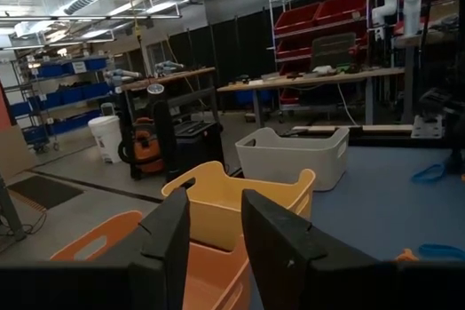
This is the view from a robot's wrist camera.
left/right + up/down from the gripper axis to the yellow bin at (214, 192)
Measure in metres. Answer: right: 0.026 m, down: 0.188 m
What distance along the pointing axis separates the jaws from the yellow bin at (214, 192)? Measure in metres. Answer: roughly 0.370 m
